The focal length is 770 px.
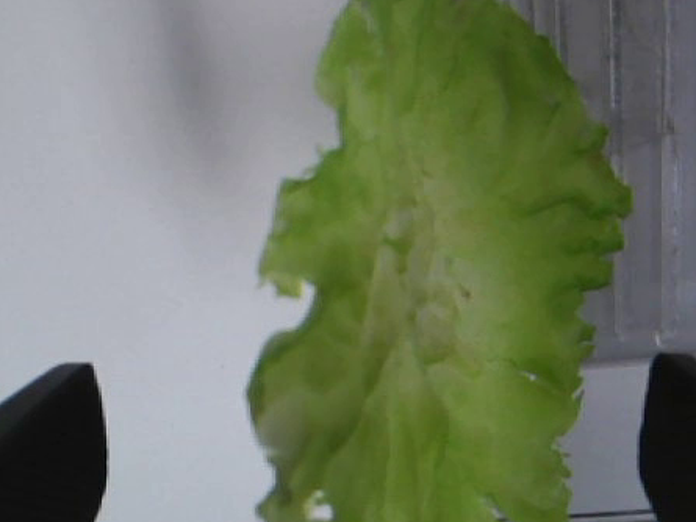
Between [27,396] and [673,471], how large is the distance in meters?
0.090

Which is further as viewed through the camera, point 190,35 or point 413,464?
point 190,35

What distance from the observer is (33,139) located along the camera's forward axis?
0.183 metres

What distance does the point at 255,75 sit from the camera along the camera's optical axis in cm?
17.1

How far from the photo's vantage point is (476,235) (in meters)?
0.155

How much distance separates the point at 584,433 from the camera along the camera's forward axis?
203 millimetres

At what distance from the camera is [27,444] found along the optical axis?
3.88 inches

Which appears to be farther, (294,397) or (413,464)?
(413,464)

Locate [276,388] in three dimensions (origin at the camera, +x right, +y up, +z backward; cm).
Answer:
(-0.9, -1.5, -9.3)

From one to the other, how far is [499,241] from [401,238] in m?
0.048

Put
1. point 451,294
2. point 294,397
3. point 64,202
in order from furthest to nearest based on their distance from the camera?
point 64,202 > point 451,294 > point 294,397

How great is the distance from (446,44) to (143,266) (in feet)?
0.312

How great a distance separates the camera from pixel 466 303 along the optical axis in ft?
0.508

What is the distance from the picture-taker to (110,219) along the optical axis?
19.0 cm

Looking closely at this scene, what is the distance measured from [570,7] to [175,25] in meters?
0.085

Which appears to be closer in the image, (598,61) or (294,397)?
(294,397)

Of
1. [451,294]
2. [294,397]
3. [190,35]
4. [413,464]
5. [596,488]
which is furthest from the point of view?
[596,488]

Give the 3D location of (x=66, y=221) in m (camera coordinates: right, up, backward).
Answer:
(-0.069, 0.010, -0.191)

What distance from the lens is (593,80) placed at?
164 mm

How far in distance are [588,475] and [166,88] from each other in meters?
0.147

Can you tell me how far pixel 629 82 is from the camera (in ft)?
0.538

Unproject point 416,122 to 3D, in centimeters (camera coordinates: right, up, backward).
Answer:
(1.2, 2.4, -13.3)

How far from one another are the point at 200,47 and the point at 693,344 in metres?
0.136
